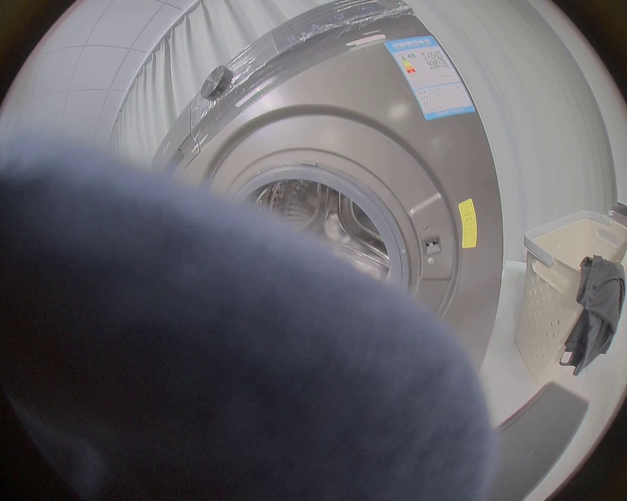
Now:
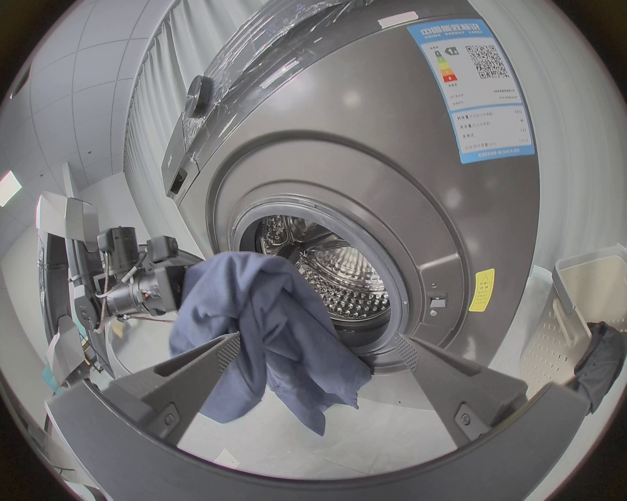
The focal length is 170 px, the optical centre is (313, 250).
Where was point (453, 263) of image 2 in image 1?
[437, 202]
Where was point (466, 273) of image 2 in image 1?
[449, 208]
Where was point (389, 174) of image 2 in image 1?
[375, 133]
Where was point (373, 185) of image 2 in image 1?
[363, 143]
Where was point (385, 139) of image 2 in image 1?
[371, 109]
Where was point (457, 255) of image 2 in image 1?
[438, 195]
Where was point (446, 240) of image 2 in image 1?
[426, 182]
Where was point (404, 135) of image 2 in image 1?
[384, 105]
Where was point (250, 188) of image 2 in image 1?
[251, 160]
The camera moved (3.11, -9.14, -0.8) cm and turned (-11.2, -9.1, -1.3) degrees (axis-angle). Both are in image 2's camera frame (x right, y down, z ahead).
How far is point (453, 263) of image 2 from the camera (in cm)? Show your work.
In image 1: (437, 202)
Lens distortion: too large to triangulate
Estimated depth ≈ 13.0 cm
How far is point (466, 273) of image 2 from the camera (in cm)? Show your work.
In image 1: (449, 208)
Lens distortion: too large to triangulate
Estimated depth ≈ 12.5 cm
